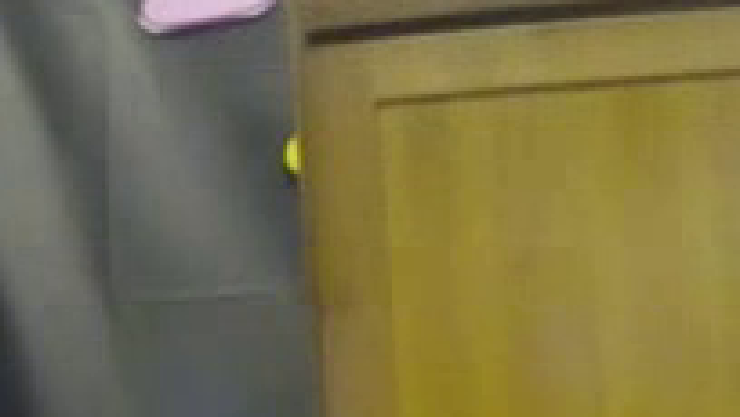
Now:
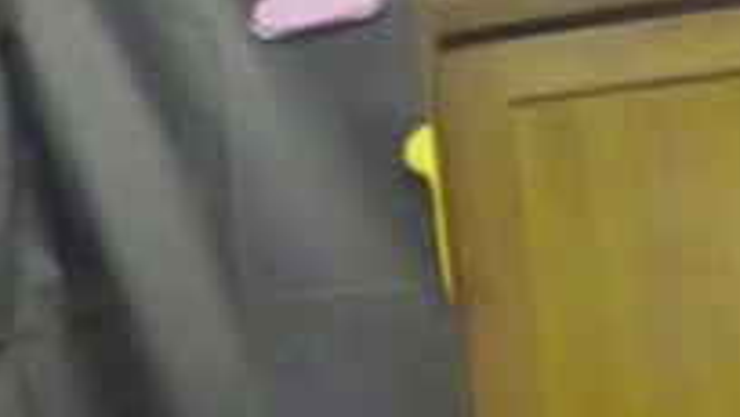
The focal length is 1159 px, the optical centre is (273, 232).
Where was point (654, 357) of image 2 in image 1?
[512, 367]
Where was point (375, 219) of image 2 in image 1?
[249, 218]
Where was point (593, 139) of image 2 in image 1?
[462, 144]
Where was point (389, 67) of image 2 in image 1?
[269, 65]
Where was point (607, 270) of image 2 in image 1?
[468, 276]
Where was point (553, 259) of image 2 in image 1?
[413, 263]
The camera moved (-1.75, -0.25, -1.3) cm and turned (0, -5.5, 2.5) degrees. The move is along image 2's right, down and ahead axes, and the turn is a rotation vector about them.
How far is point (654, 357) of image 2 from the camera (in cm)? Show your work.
In image 1: (512, 367)
Lens distortion: too large to triangulate
Depth ≈ 57.8 cm
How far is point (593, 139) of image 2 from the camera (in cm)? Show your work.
In image 1: (462, 144)
Lens distortion: too large to triangulate
Depth ≈ 60.1 cm
